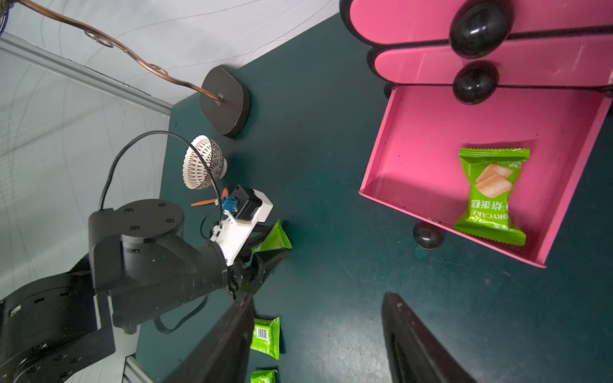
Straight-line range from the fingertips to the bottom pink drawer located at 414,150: 23.7 cm.
